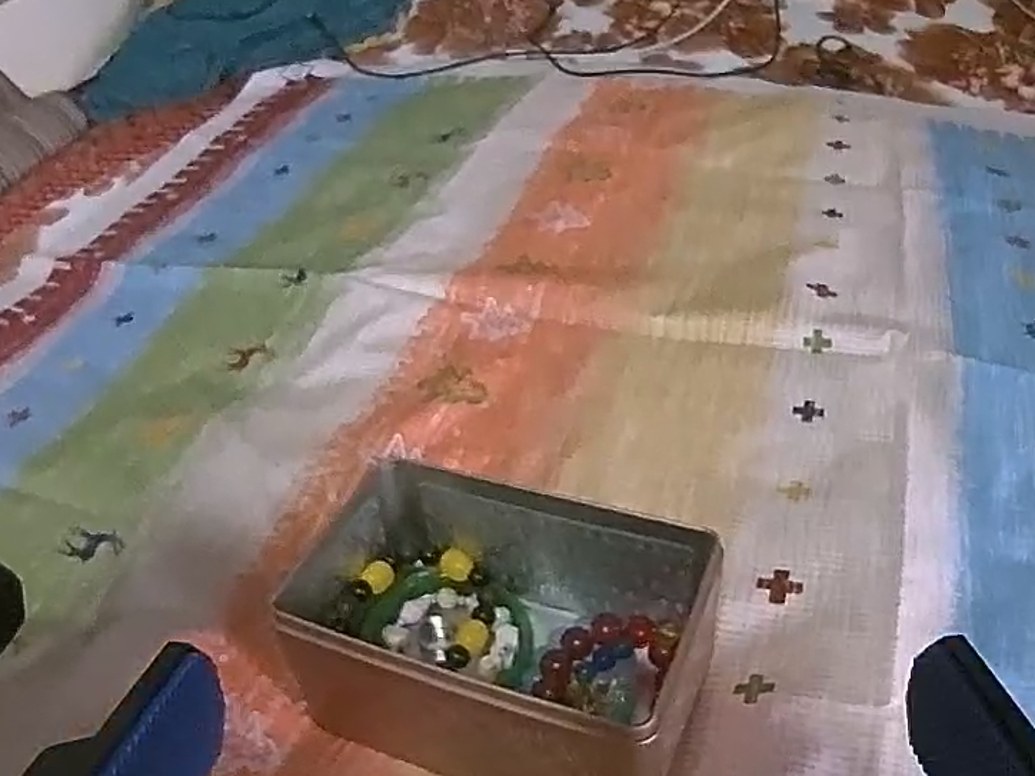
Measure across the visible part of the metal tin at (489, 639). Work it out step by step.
Physical size: about 11.1 cm
Edge pixels: (447, 775), (536, 493)
Size in pixels = sqrt((536 - 447)^2 + (775 - 493)^2) = 296 px
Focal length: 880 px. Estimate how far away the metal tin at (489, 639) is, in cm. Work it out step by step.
Distance = focal length * physical size / size in pixels = 880 * 11.1 / 296 = 33.0 cm
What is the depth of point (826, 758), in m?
0.292
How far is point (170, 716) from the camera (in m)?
0.093
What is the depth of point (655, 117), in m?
0.738
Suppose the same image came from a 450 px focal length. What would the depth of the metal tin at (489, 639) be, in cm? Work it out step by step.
Distance = focal length * physical size / size in pixels = 450 * 11.1 / 296 = 16.9 cm
